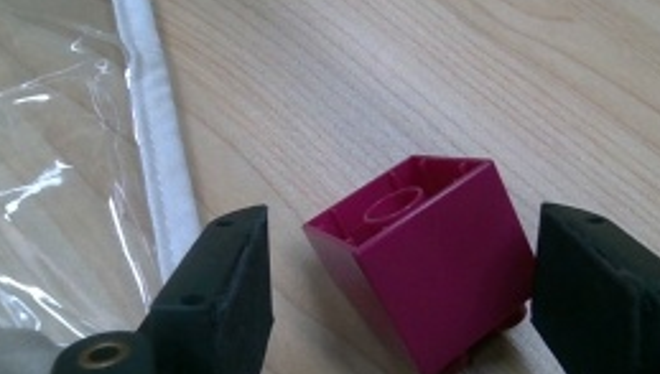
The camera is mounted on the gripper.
Prompt: Is the camera more than 38 mm away from the point at (623, 235)? Write 1 for yes and 0 for no.
Response: 1

Prompt: the depth at the magenta brick at (429, 270) (mm)? No need to be exact.
Response: 100 mm

Prompt: how far apart the magenta brick at (429, 270) and the point at (623, 235)
[mm] No need to be exact.
Response: 34 mm

Prompt: the depth at the point at (115, 184) (mm)? No need to be exact.
Response: 140 mm

Prompt: Range to the point at (26, 92) (mm)? No need to be exact.
Response: 158 mm

